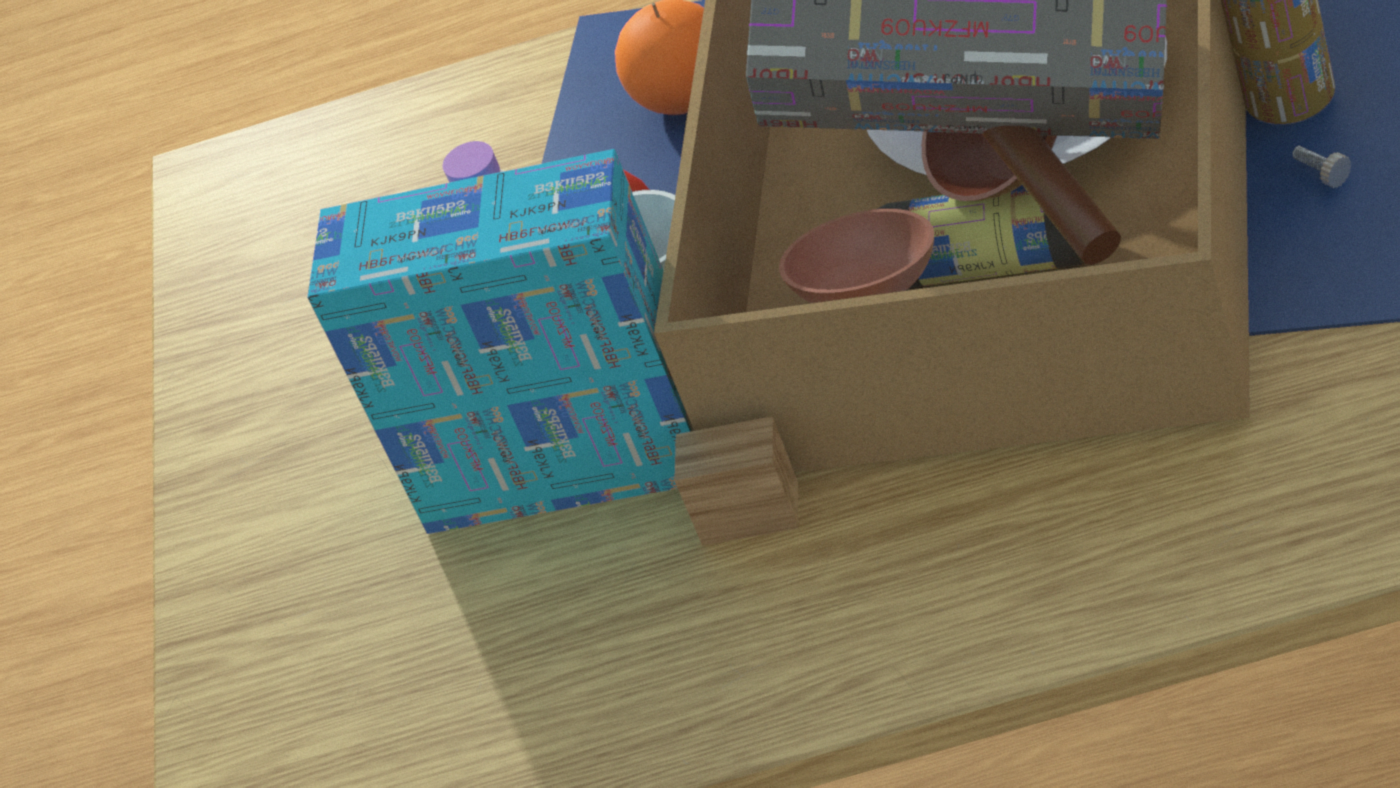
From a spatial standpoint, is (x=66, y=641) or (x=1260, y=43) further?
(x=66, y=641)

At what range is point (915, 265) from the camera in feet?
6.095

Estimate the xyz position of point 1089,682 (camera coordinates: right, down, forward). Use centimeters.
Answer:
(19.9, 14.8, 173.7)

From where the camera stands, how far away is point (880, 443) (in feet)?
6.122

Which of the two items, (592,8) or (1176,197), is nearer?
(1176,197)

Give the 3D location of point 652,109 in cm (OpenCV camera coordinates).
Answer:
(-3.0, -17.8, 211.7)

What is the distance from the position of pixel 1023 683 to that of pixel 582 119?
582 millimetres

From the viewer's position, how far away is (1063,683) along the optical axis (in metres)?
1.737

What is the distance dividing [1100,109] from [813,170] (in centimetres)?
26.9

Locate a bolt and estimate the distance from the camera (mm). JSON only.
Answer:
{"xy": [1328, 167], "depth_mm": 1914}

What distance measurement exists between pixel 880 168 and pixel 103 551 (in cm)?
112.6

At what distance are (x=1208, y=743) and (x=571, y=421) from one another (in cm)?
77.1

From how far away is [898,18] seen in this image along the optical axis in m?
1.827

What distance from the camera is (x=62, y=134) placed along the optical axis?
338.5 cm

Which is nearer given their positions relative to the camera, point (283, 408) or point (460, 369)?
point (460, 369)

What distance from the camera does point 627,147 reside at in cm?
212.9

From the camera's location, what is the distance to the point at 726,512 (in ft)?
6.086

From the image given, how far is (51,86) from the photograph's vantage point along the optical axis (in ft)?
11.313
